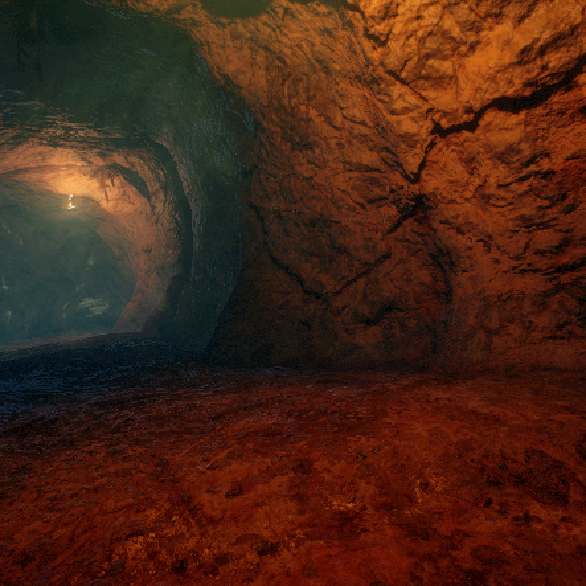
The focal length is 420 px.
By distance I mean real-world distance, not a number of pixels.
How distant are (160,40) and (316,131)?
3058mm

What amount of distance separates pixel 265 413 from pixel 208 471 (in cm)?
85

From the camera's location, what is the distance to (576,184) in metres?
3.43

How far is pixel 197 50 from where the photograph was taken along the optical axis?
5541 millimetres

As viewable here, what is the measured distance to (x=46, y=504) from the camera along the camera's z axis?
207 centimetres

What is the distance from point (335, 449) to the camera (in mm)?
2331

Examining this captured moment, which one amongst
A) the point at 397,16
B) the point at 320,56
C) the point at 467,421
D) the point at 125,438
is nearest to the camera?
the point at 467,421

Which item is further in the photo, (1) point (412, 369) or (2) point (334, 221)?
(2) point (334, 221)

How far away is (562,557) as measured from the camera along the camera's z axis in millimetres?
1506

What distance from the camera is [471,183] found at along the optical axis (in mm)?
3943

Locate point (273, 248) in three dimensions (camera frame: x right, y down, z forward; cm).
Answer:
(-31, -68, 624)

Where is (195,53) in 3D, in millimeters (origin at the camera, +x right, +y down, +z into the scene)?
(-1479, -3595, 6088)

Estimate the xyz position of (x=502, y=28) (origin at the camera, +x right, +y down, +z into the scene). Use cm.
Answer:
(161, -206, 329)

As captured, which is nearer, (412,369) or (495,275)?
(495,275)

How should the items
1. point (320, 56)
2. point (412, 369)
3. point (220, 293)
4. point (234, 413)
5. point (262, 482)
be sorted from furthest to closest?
point (220, 293)
point (320, 56)
point (412, 369)
point (234, 413)
point (262, 482)

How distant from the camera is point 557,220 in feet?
11.5

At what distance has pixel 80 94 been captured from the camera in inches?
288

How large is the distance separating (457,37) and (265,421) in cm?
352

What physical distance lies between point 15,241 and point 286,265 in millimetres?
13474

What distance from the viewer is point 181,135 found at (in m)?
8.40

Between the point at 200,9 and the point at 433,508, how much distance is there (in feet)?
18.4

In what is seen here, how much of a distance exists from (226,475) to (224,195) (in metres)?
6.74

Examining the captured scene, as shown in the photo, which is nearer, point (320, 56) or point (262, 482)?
point (262, 482)
